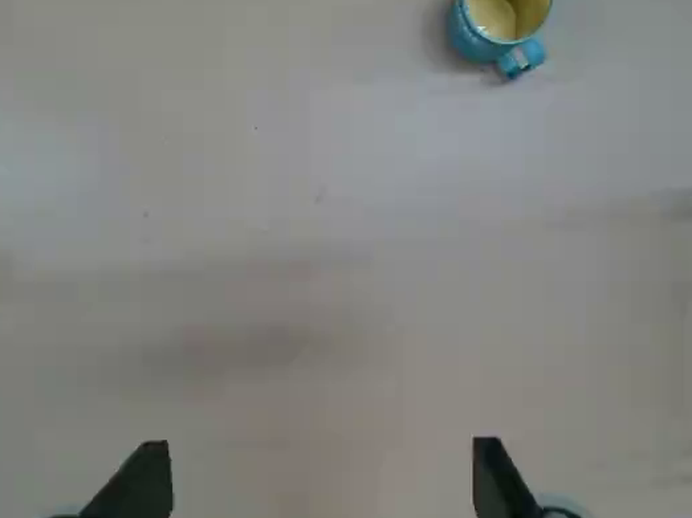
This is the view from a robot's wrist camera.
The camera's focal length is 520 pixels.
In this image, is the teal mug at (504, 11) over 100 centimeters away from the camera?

no

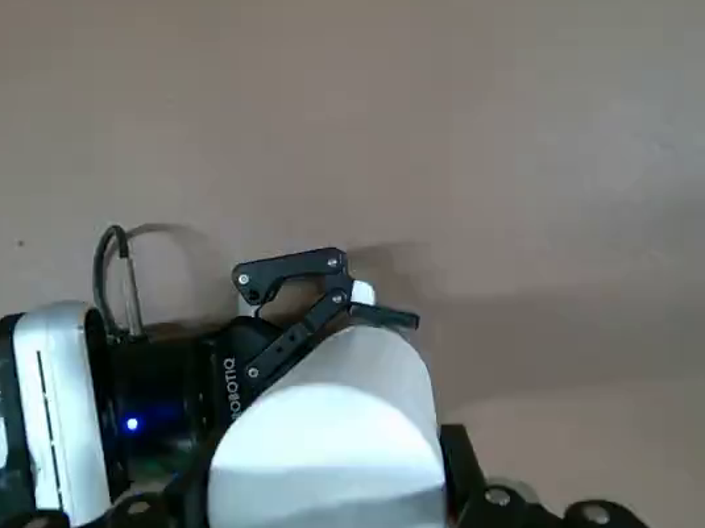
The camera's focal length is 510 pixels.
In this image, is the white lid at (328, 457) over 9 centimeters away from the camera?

yes

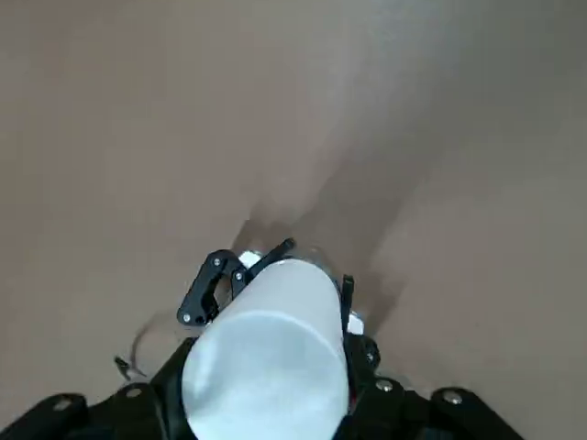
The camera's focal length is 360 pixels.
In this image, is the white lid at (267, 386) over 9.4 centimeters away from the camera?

yes

